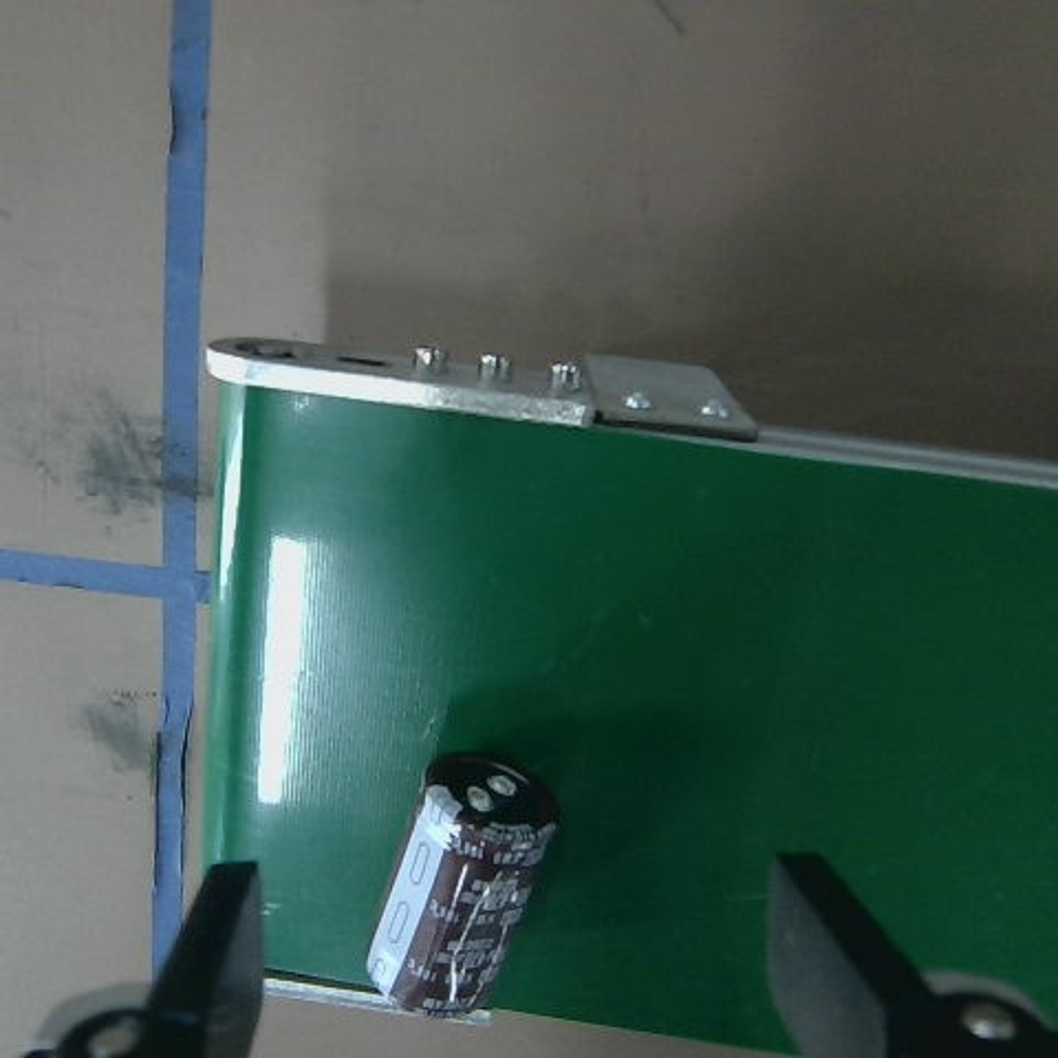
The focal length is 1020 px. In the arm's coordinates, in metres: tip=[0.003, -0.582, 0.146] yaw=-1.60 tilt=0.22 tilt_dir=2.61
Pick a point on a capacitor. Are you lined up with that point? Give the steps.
Capacitor: pixel (483, 816)
Where the gripper would land: (517, 698)
Offset right in the picture ≈ -0.006 m
Offset up in the picture ≈ -0.019 m
Picture right, in the arm's axes = (cos(yaw), sin(yaw)) = (cos(-1.60), sin(-1.60)) = (-0.029, -1.000)
Picture up, in the arm's axes = (-sin(yaw), cos(yaw)) = (1.000, -0.029)
Move = offset right · picture right + offset up · picture up = -0.006 · (-0.029, -1.000) + (-0.019) · (1.000, -0.029) = (-0.019, 0.007) m
Target = tip + move = (0.003, -0.582) + (-0.019, 0.007) = (-0.016, -0.575) m
Distance to move = √((-0.019)² + 0.007²) = 0.02025 m
Lined up (within 0.02 m)? 0.02025 ≥ 0.02, so no
